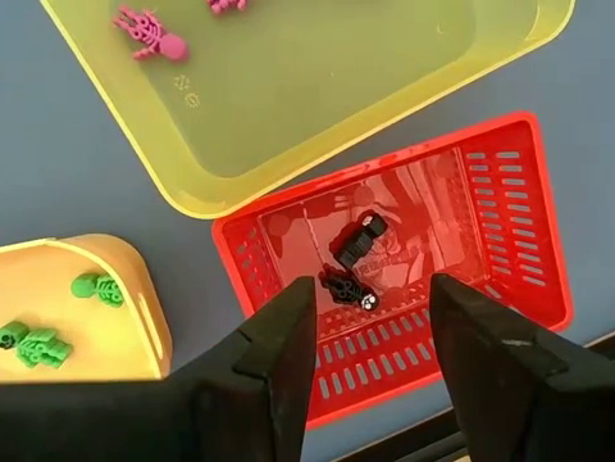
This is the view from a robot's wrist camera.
The red basket seen at 506,244 has a depth from the camera of 22.8 centimeters.
Between the yellow tray seen at 346,89 and the point at 533,348, the greater distance from the camera belongs to the yellow tray seen at 346,89.
The straight-line distance between the yellow tray seen at 346,89 and the red basket seen at 506,244 is 12.3 centimeters.
Comparing how far the point at 378,25 and the point at 154,390 are from the camera, the farther is the point at 378,25.
The camera is separated from the orange tray seen at 0,302 by 22.8 centimeters.
Along the camera's viewing axis, the point at 205,42 is 21.1 centimeters out.
Seen from the camera, the point at 481,166 lies at a depth of 22.3 centimeters.
Measured in 3D, the distance from the point at 205,42 to the orange tray seen at 0,302 is 17.3 centimeters.
